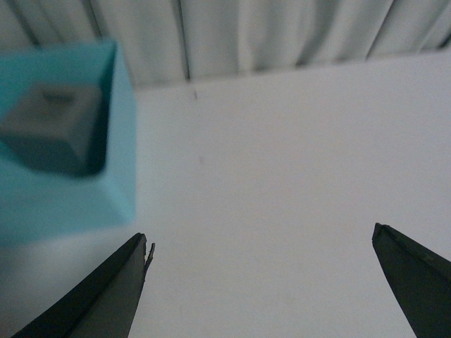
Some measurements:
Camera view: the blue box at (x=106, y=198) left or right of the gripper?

Left.

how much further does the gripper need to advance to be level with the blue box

164 mm.

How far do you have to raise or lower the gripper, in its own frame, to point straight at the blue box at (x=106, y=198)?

Down by 101 mm.

